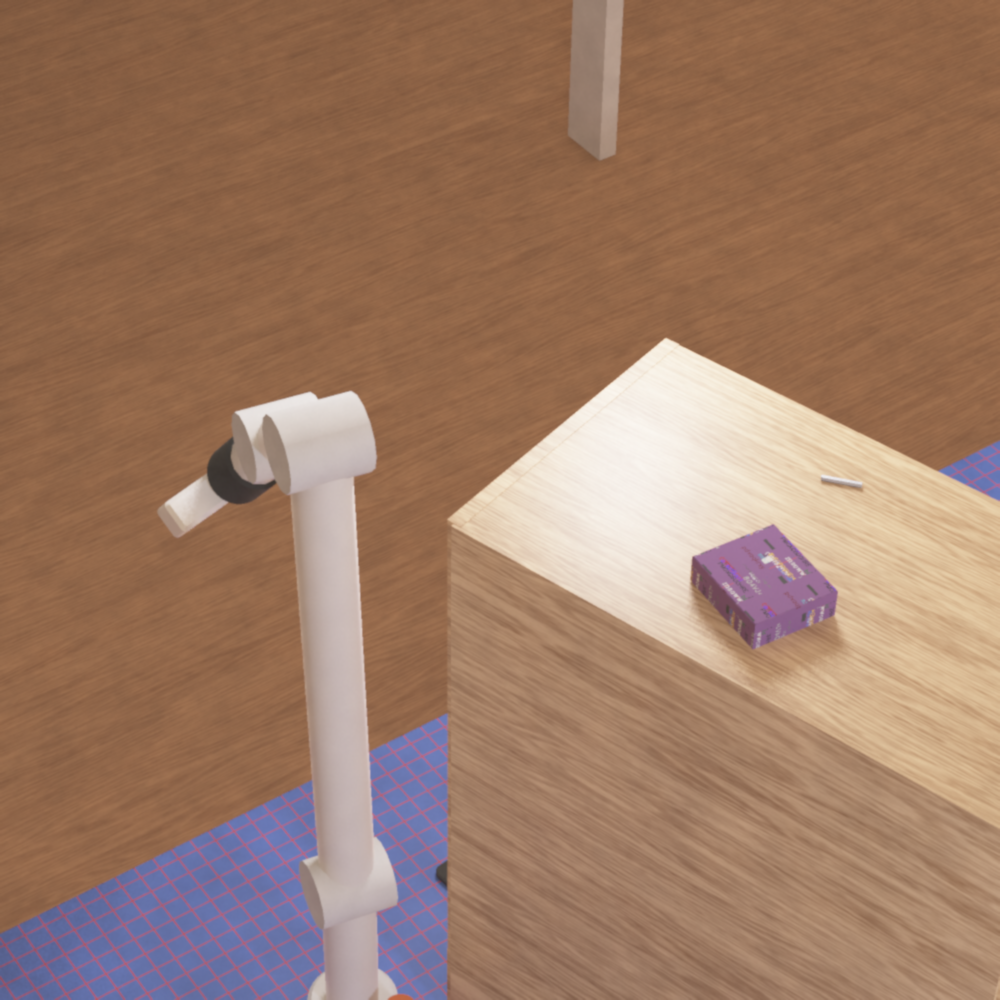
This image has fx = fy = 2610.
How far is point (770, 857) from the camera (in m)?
2.005
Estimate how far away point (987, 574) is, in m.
2.007
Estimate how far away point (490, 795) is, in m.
2.212
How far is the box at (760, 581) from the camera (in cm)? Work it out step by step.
Real size ≈ 8.9 cm
Edges: (726, 543), (802, 628)
Size in the image = √((802 − 726)² + (628 − 543)²) = 114 px
Distance from the camera = focal length × real size / size in the image = 2610 × 8.9 / 114 = 203.8 cm
